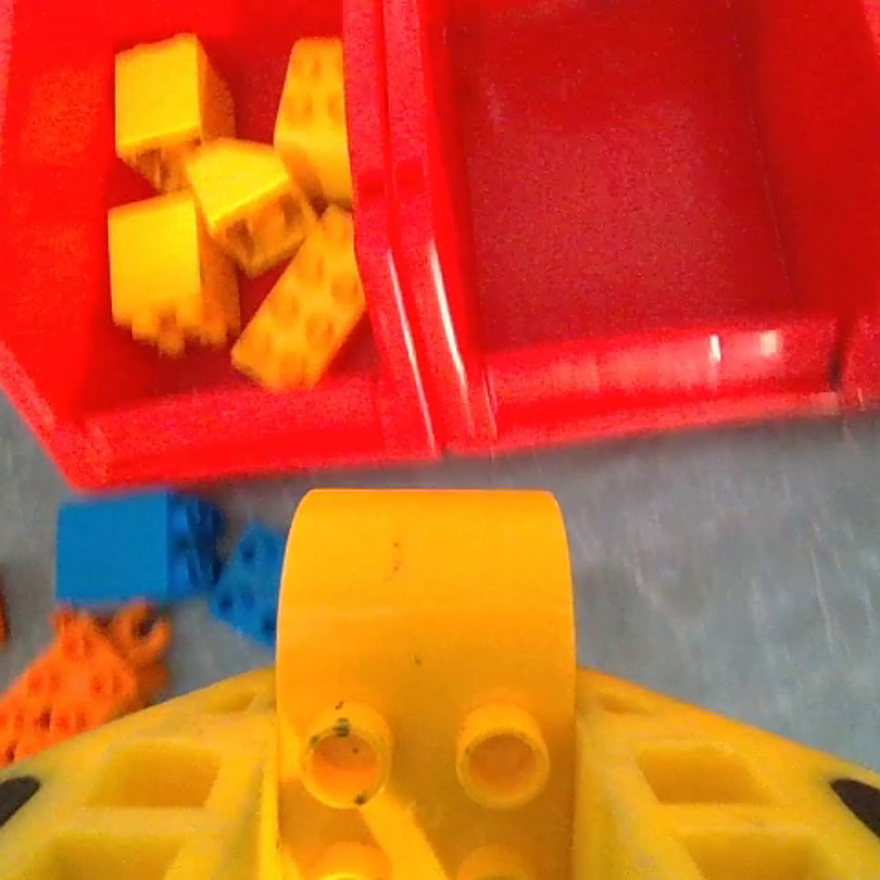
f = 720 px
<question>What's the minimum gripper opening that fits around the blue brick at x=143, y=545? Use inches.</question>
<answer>1.3 inches.</answer>
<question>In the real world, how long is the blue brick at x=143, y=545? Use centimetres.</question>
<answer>4.8 centimetres.</answer>
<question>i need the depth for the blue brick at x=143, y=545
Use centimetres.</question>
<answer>21.7 centimetres.</answer>
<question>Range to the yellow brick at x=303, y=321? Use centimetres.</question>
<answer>24.4 centimetres.</answer>
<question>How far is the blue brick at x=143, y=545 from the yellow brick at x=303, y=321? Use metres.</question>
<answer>0.089 metres.</answer>
